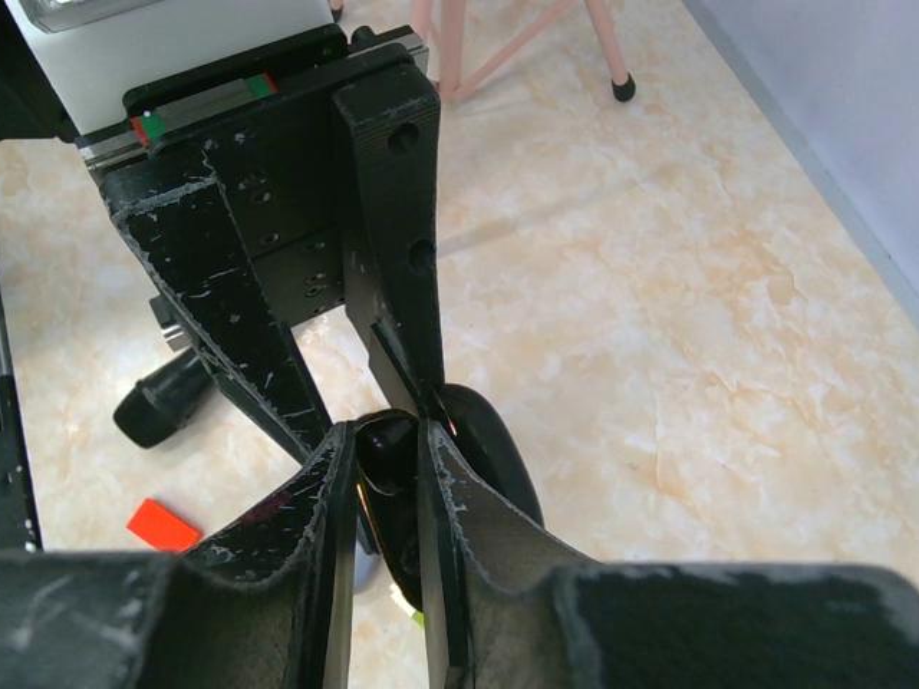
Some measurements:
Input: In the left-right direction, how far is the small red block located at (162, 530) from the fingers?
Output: left 17.4 centimetres
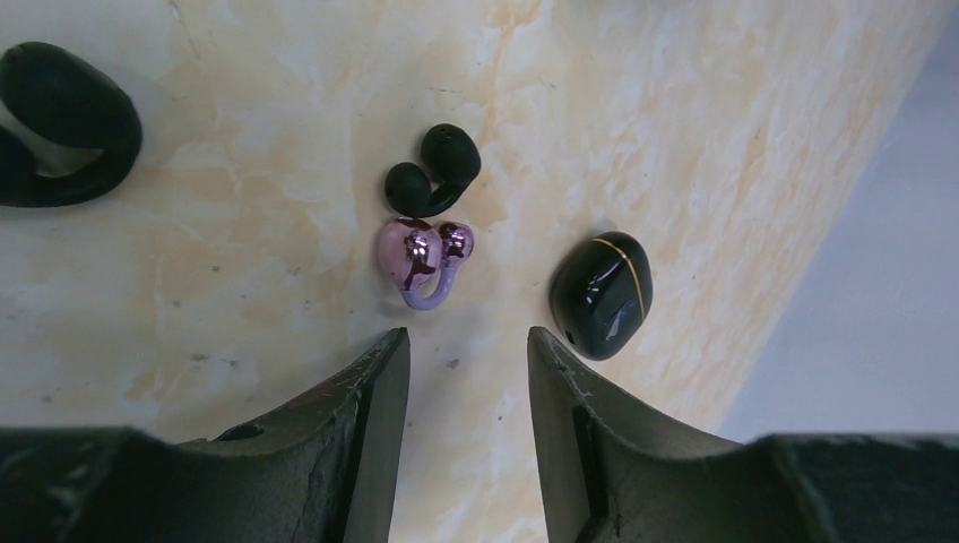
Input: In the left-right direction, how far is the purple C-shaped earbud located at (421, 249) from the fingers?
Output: left 1.1 centimetres
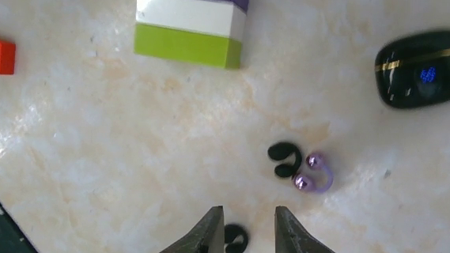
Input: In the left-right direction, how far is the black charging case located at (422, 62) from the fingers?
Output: right 9.9 centimetres
